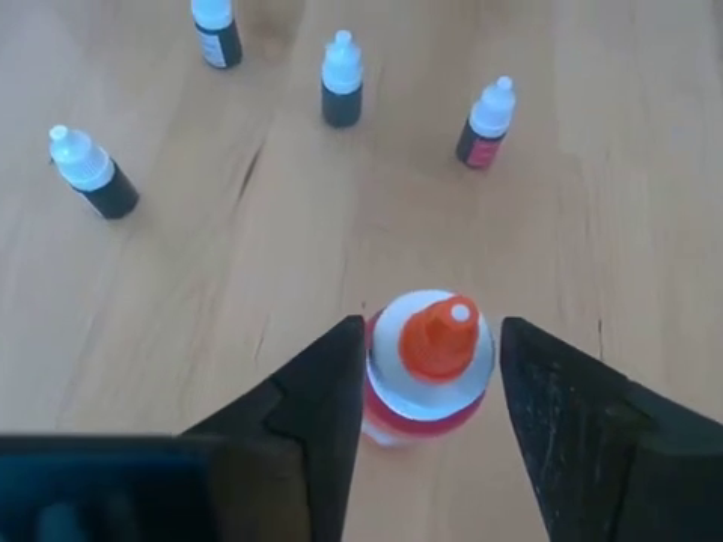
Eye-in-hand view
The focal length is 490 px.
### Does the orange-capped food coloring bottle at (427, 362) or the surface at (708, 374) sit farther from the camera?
The surface at (708, 374) lies farther out.

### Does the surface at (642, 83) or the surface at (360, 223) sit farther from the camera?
The surface at (642, 83) lies farther out.

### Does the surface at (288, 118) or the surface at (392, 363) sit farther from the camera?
The surface at (288, 118) lies farther out.

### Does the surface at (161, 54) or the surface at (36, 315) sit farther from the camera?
The surface at (161, 54) lies farther out.

